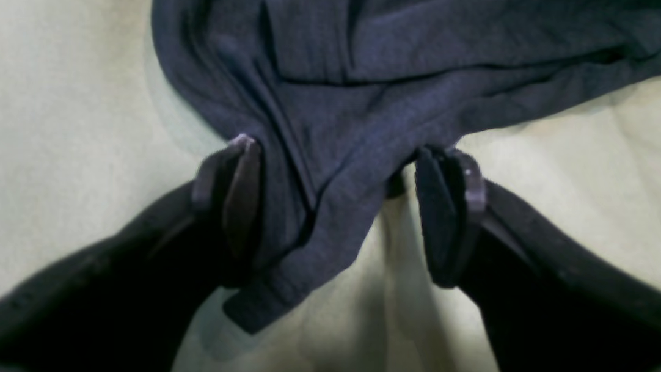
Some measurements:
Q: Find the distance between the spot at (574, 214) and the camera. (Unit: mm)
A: 141 millimeters
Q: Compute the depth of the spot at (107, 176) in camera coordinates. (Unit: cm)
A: 11.2 centimeters
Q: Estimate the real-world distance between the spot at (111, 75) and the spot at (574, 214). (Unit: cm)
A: 19.2 centimeters
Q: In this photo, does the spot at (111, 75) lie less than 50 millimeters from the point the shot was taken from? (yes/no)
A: no
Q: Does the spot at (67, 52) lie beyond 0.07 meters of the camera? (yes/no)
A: yes
